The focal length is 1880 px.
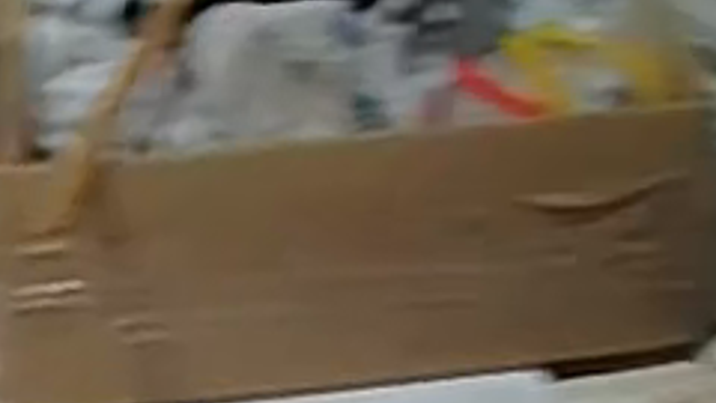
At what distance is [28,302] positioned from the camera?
79.0cm

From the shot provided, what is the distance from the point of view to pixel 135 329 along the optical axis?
79.2 centimetres

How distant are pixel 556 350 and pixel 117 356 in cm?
19.3

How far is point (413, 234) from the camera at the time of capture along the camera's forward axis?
803 mm

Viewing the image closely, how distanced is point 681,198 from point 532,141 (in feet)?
0.247

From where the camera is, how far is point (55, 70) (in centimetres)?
83.9

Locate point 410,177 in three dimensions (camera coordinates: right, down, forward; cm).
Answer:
(2.2, -1.0, 79.4)

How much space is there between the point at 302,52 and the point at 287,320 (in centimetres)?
12.4

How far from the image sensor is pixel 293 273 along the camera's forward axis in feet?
2.625

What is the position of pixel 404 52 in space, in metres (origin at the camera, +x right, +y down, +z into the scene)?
(0.022, -0.073, 0.912)

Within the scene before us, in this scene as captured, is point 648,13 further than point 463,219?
Yes

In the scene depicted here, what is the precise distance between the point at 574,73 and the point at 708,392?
0.159 m

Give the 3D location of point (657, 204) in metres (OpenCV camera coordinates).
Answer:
(0.130, 0.001, 0.815)

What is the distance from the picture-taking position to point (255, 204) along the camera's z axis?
2.575 feet

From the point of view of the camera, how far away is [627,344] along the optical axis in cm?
84.0

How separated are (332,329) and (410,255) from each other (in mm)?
47

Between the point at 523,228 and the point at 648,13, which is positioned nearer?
the point at 523,228

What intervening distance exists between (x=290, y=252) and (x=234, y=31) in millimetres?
121

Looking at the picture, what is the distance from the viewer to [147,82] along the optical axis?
0.845 meters

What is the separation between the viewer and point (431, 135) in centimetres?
79.1
